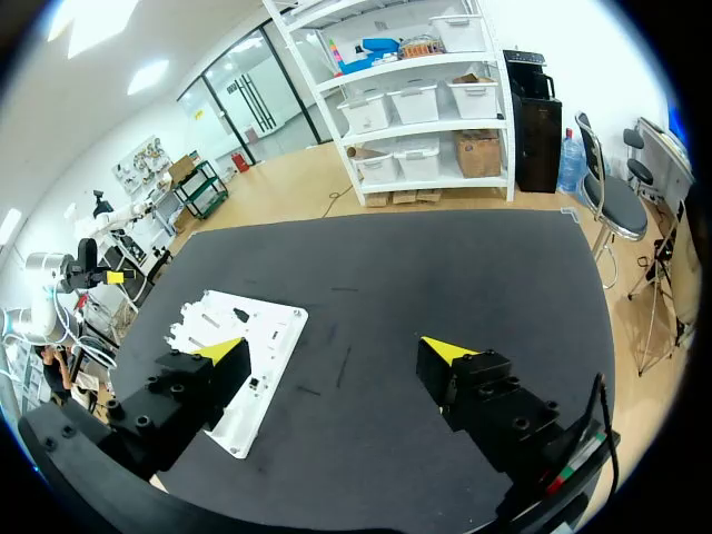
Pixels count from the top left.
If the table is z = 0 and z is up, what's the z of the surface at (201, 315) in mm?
16 mm
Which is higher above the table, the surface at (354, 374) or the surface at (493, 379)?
the surface at (493, 379)
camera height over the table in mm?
273 mm
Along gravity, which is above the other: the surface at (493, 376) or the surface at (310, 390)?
the surface at (493, 376)
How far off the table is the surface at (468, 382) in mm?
187 mm
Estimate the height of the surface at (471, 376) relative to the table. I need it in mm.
188 mm
